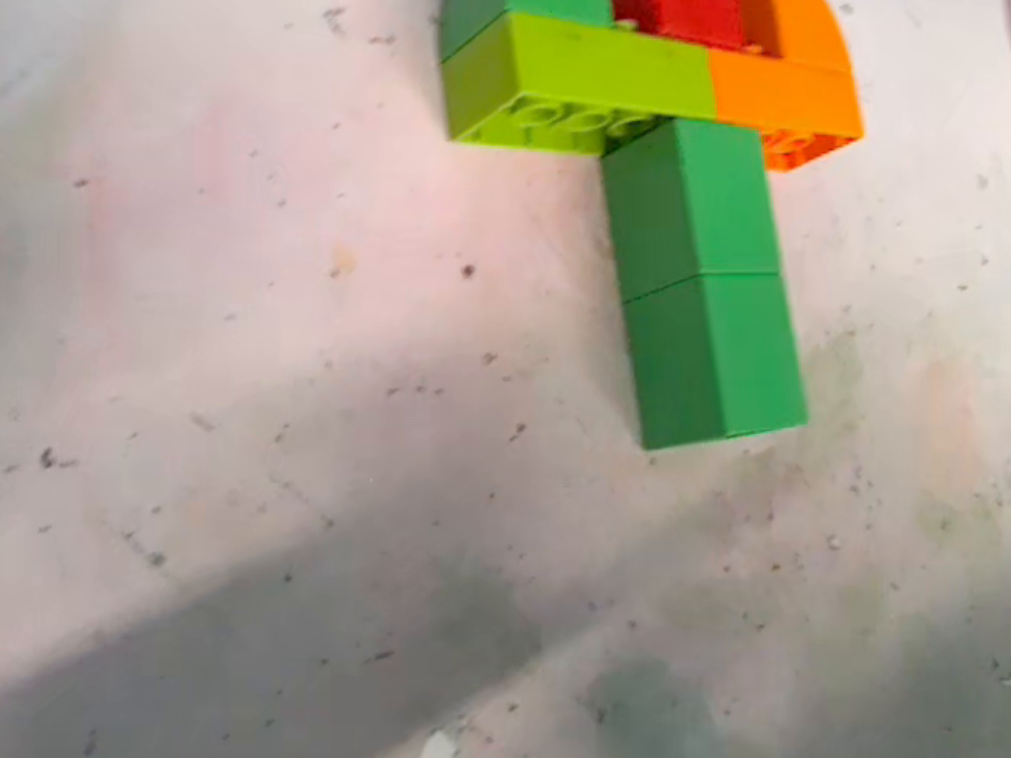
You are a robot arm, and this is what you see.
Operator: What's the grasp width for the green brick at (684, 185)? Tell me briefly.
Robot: Something like 0.044 m.
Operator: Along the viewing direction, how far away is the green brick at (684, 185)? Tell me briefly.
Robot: 0.267 m, roughly.
